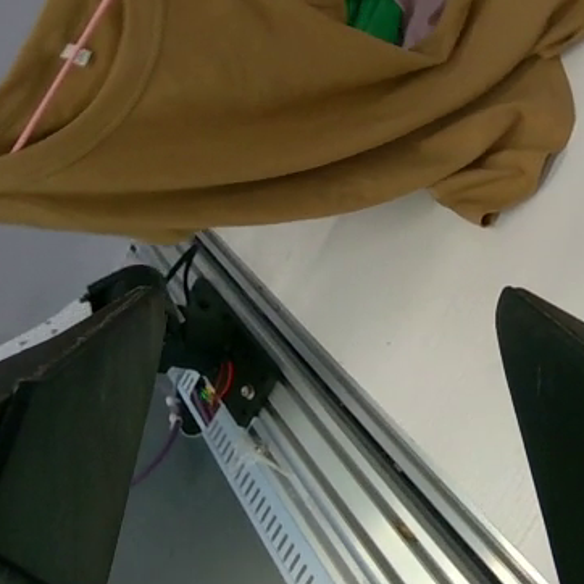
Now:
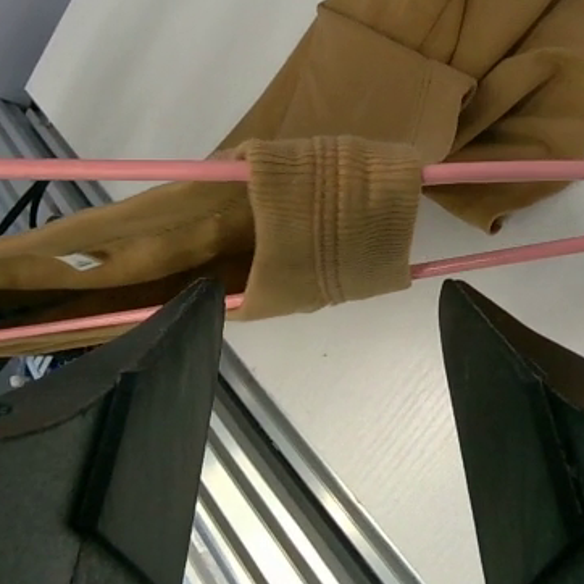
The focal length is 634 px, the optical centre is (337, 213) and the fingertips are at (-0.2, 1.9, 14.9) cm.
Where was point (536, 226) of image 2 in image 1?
[515, 220]
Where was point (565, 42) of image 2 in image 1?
[529, 100]
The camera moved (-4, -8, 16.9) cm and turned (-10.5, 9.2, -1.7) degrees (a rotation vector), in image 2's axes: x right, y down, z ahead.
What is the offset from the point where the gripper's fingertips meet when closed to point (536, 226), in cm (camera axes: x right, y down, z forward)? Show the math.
Match in image 1: (515, 220)
Lens distortion: small
With the camera's turn undone = (515, 220) rotated by (10.5, -9.2, 1.7) degrees = (412, 108)
Shift in x = 412 - 536 = -124 px
Pixels from centre = 412 - 337 = 75 px
Depth = (focal length * move right - pixels from centre * move ahead) / shift = (634 * (-4) - 75 * 16.9) / (-124) = (-2536 - 1267.5) / (-124) = -3803.5 / (-124) = 30.7 cm
Right of the camera = (x - centre x) * depth / focal length = (536 - 337) * 30.7 / 634 = 9.6 cm
Down from the camera = (y - centre y) * depth / focal length = (226 - 213) * 30.7 / 634 = 0.6 cm
Offset = (right, down, depth) - fingertips = (9.6, 0.6, 30.7) - (-0.2, 1.9, 14.9) = (9.8, -1.3, 15.8) cm
Would the fingertips close on that exact spot? no
